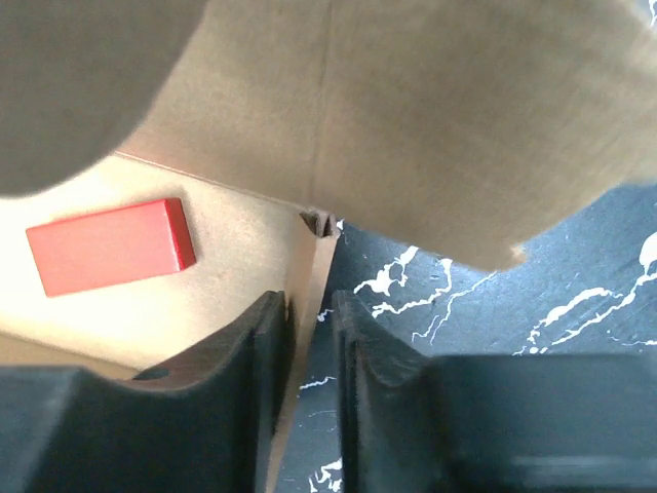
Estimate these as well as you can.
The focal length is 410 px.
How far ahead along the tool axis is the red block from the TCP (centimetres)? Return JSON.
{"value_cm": 1.7}
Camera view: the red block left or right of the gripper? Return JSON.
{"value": "left"}
